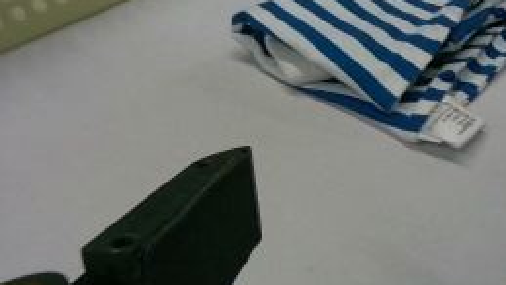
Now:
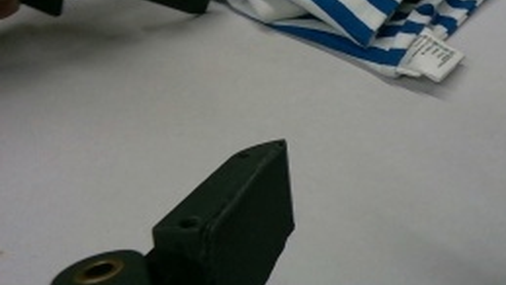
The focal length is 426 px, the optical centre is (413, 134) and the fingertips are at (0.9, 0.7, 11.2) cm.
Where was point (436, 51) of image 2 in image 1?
[457, 118]
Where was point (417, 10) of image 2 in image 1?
[438, 77]
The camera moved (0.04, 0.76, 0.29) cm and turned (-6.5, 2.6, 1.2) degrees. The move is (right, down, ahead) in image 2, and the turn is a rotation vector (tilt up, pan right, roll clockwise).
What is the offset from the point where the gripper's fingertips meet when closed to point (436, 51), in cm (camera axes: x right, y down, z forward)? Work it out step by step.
Match in image 1: (457, 118)
Lens distortion: small
Corrected for the turn = (457, 118) rotated by (6.5, -2.6, -1.2) degrees = (437, 69)
Disparity in y = 69 − 51 = 18 px
Pixels from centre = 69 − 134 = -65 px
Depth = (focal length × move down − pixels from centre × move ahead) / disparity = (426 × 0.76 − (-65) × 0.29) / 18 = (323.76 − (-18.85)) / 18 = 342.61 / 18 = 19.0 cm
Right of the camera = (x − centre x) × depth / focal length = (436 − 413) × 19.0 / 426 = 1.0 cm
Down from the camera = (y − centre y) × depth / focal length = (51 − 134) × 19.0 / 426 = -3.7 cm
From the fingertips = (right, down, depth) − fingertips = (1.0, -3.7, 19.0) − (0.9, 0.7, 11.2) = (0.1, -4.4, 7.8) cm
Would the fingertips close on that exact spot? no
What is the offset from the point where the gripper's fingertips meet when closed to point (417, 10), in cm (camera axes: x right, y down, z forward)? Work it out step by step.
Match in image 1: (438, 77)
Lens distortion: small
Corrected for the turn = (438, 77) rotated by (6.5, -2.6, -1.2) degrees = (417, 27)
Disparity in y = 27 − 10 = 17 px
Pixels from centre = 27 − 134 = -107 px
Depth = (focal length × move down − pixels from centre × move ahead) / disparity = (426 × 0.76 − (-107) × 0.29) / 17 = (323.76 − (-31.03)) / 17 = 354.79 / 17 = 20.9 cm
Right of the camera = (x − centre x) × depth / focal length = (417 − 413) × 20.9 / 426 = 0.2 cm
Down from the camera = (y − centre y) × depth / focal length = (10 − 134) × 20.9 / 426 = -6.1 cm
From the fingertips = (right, down, depth) − fingertips = (0.2, -6.1, 20.9) − (0.9, 0.7, 11.2) = (-0.7, -6.8, 9.7) cm
Would the fingertips close on that exact spot? no
